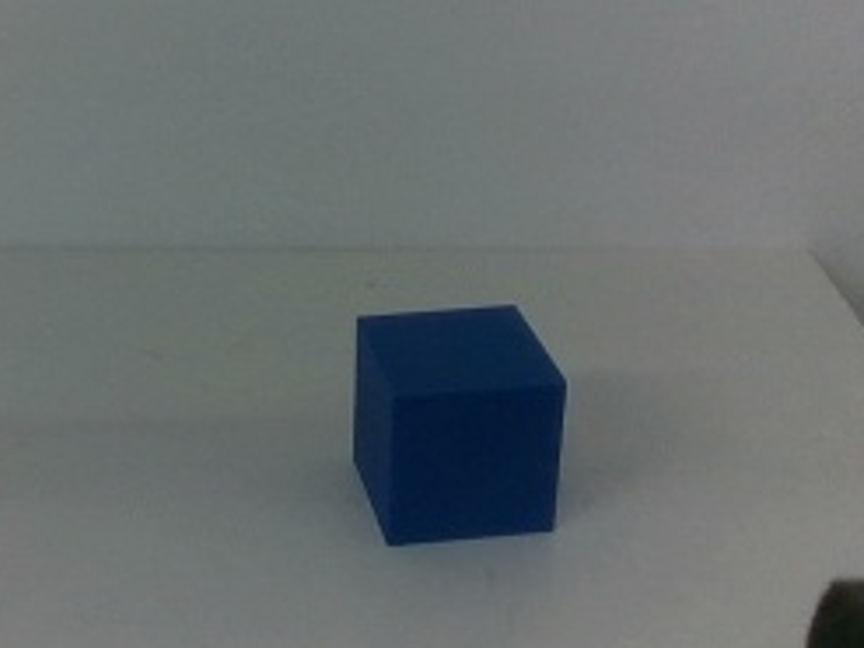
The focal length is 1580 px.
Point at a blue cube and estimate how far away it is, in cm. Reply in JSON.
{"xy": [459, 383], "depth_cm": 43.9}
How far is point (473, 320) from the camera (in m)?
0.477
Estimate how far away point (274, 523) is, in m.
0.473
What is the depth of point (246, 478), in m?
0.496
